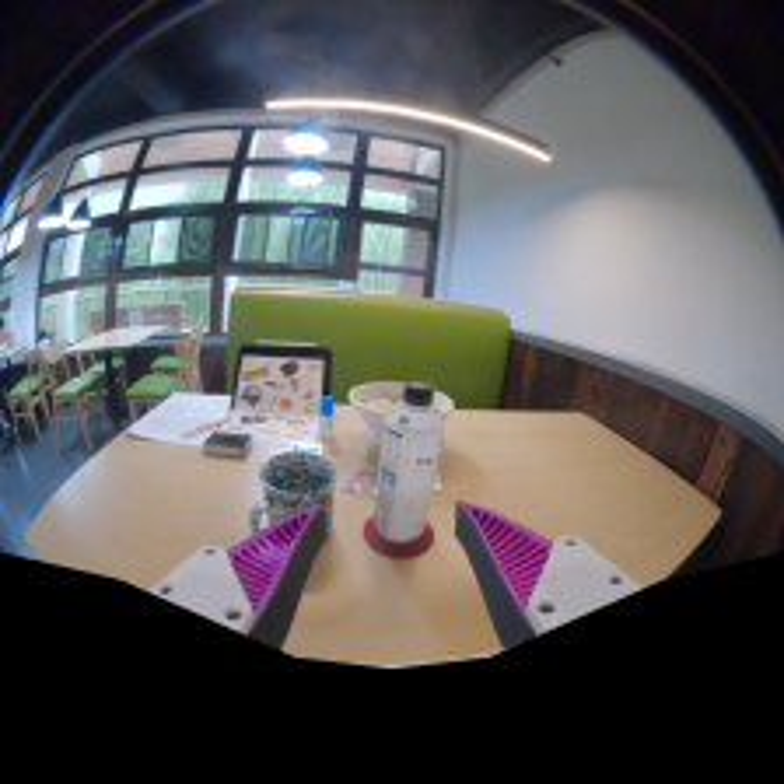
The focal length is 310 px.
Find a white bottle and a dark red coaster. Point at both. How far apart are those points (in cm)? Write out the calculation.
White bottle: at (411, 435), depth: about 29.5 cm
Dark red coaster: at (421, 544), depth: about 33.6 cm
Difference across the image: about 14.3 cm
Depth difference = 33.6 - 29.5 = 4.1 cm
Straight-line distance = sqrt(difference across the image^2 + depth difference^2) = sqrt(14.3^2 + 4.1^2) = 14.9 cm
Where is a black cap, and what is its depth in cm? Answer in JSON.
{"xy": [414, 393], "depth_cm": 30.2}
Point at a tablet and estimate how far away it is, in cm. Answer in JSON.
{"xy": [288, 379], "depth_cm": 72.2}
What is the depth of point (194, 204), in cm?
215.0
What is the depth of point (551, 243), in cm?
142.4
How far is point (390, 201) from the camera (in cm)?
288.4
